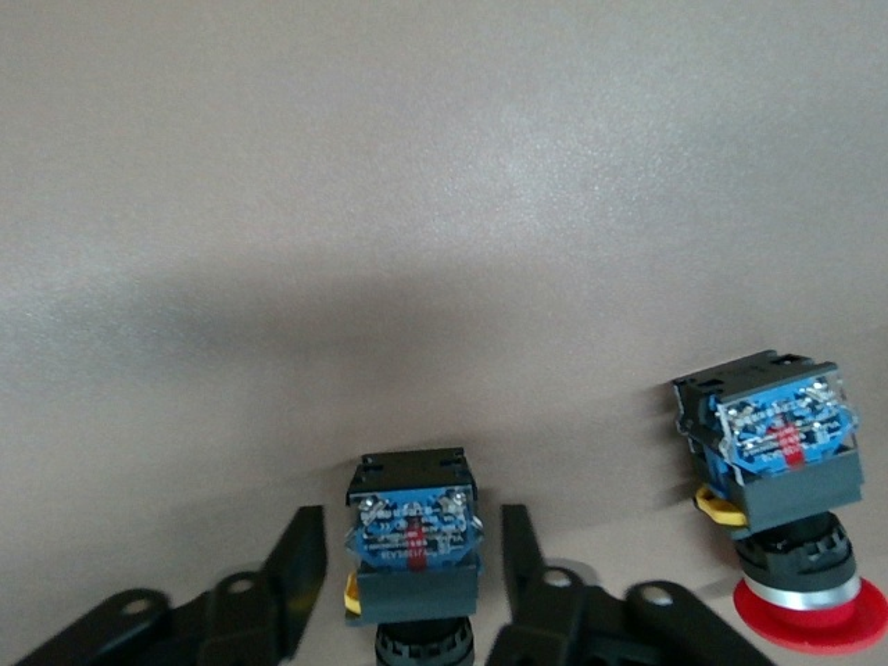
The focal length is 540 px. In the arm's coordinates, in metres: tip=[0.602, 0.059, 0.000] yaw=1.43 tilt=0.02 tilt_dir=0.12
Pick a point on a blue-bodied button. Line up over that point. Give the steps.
Blue-bodied button: at (412, 555)
Going straight down, the gripper lands at: (412, 530)
Error right in the picture ~ 0.001 m
Error up in the picture ~ 0.004 m
Picture right, in the arm's axes = (cos(yaw), sin(yaw)) = (cos(1.43), sin(1.43)) = (0.140, 0.990)
Picture up, in the arm's axes = (-sin(yaw), cos(yaw)) = (-0.990, 0.140)
Move = error right * picture right + error up * picture up = 0.001 * (0.140, 0.990) + 0.004 * (-0.990, 0.140) = (-0.004, 0.002) m
Goal = tip + move = (0.602, 0.059) + (-0.004, 0.002) = (0.598, 0.061) m
Distance to move = sqrt((-0.004)**2 + 0.002**2) = 0.004 m
Already lined up (within 0.02 m)? 0.004 < 0.02, so yes
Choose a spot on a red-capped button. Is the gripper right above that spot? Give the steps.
Red-capped button: at (786, 471)
Going straight down, the gripper lands at: (412, 530)
Error right in the picture ~ 0.098 m
Error up in the picture ~ 0.027 m
Picture right, in the arm's axes = (cos(yaw), sin(yaw)) = (cos(1.43), sin(1.43)) = (0.140, 0.990)
Picture up, in the arm's axes = (-sin(yaw), cos(yaw)) = (-0.990, 0.140)
Move = error right * picture right + error up * picture up = 0.098 * (0.140, 0.990) + 0.027 * (-0.990, 0.140) = (-0.013, 0.101) m
Goal = tip + move = (0.602, 0.059) + (-0.013, 0.101) = (0.589, 0.160) m
Distance to move = sqrt((-0.013)**2 + 0.101**2) = 0.102 m
Lined up (within 0.02 m)? 0.102 >= 0.02, so no
